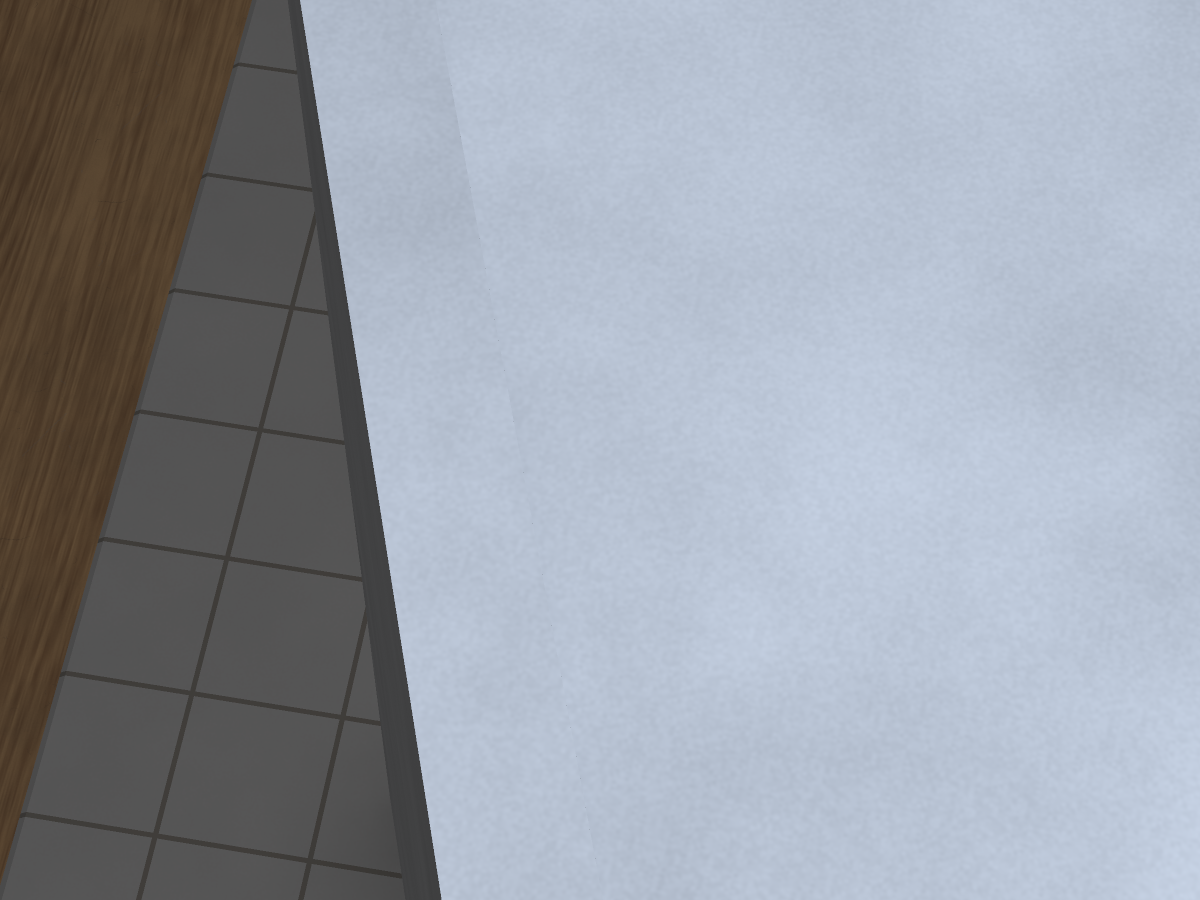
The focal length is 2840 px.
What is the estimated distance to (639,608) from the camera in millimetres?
311

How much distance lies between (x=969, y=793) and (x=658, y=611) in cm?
3.9

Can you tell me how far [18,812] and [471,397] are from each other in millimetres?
1321

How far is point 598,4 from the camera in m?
0.35

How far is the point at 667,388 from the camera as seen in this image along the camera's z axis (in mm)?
325

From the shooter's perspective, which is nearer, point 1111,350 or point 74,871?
point 1111,350

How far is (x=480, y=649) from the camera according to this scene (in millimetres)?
308

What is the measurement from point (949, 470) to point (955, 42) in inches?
2.38

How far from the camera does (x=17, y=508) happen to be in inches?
66.28

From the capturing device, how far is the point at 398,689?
37.1 cm

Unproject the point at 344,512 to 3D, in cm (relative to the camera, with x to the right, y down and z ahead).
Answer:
(-7.3, 1.8, 80.9)

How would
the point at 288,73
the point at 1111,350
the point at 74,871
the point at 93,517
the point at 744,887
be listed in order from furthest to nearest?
1. the point at 93,517
2. the point at 288,73
3. the point at 74,871
4. the point at 1111,350
5. the point at 744,887

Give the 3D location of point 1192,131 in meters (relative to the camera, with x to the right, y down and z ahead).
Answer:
(0.072, -0.039, 0.344)

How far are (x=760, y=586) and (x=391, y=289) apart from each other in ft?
0.19

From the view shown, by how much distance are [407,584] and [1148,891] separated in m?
0.09

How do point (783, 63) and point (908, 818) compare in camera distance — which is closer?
point (908, 818)

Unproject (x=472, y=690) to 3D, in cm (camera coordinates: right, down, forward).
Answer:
(-1.4, 2.6, 30.6)

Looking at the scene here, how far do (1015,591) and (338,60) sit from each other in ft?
0.35

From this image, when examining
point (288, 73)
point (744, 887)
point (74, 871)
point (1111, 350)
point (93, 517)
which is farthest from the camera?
point (93, 517)

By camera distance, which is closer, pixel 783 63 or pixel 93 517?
pixel 783 63

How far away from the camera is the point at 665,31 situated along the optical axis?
35.0 centimetres

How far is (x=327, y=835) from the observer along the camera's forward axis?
0.76 m

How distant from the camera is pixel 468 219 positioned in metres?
0.34
